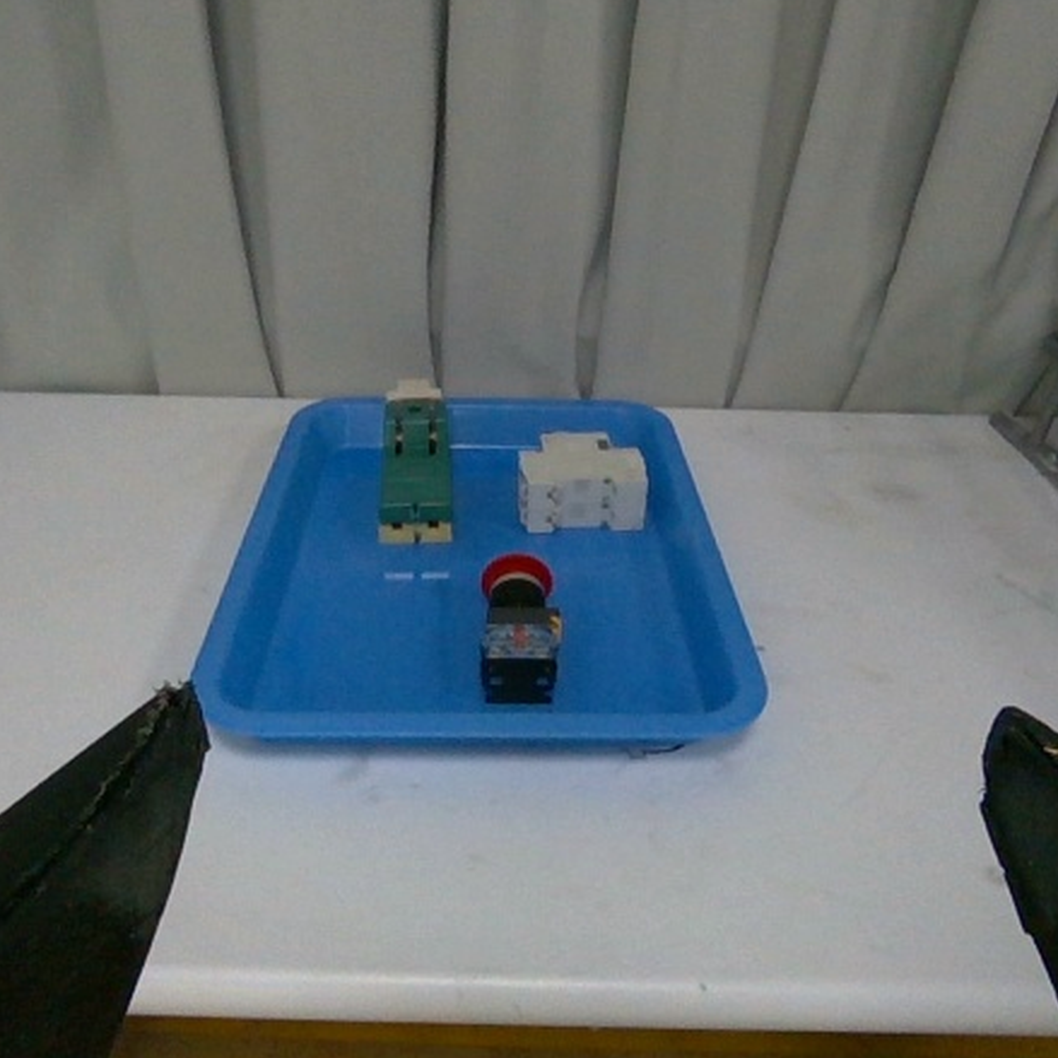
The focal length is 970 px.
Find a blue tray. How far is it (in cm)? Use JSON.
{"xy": [343, 637], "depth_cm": 51.9}
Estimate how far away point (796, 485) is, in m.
0.662
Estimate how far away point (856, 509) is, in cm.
63.9
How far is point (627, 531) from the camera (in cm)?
60.9
